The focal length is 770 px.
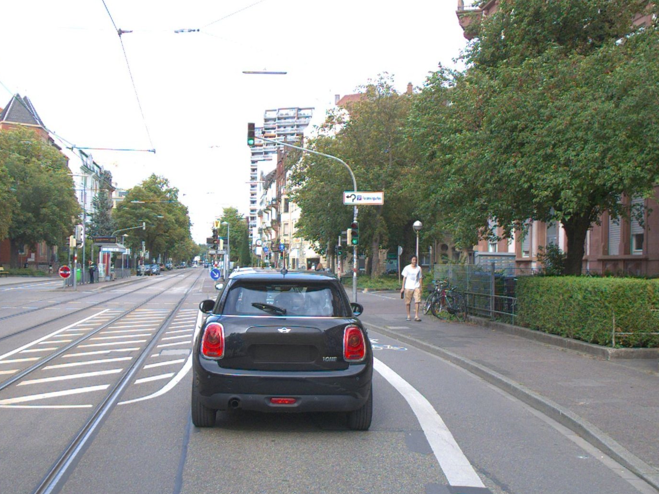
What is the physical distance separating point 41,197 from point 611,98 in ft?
224

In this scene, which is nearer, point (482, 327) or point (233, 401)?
point (233, 401)

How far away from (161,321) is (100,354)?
8267mm

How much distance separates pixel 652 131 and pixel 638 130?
450 mm

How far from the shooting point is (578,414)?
26.1 ft

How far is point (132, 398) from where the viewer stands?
8.89 meters

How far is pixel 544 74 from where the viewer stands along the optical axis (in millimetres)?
14174

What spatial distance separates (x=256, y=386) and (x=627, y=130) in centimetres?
895

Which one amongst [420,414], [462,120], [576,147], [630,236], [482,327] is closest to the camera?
[420,414]

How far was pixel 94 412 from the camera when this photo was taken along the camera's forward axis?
809 cm

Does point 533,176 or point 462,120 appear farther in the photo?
point 462,120

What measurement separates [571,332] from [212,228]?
98.3 ft

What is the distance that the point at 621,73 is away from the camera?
516 inches

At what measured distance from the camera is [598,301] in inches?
508

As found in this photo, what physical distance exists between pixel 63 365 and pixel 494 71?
29.4ft

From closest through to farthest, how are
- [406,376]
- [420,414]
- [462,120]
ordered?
1. [420,414]
2. [406,376]
3. [462,120]

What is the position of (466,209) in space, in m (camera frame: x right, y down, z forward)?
(2.82, -0.74, 16.10)

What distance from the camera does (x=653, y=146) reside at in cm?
1273

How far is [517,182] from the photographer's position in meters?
14.5

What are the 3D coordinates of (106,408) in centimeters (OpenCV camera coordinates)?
(-248, 172, 844)

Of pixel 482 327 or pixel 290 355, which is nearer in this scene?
pixel 290 355

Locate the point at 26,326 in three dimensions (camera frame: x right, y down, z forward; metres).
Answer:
(-7.60, 1.90, 18.93)

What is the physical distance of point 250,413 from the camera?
21.5 feet
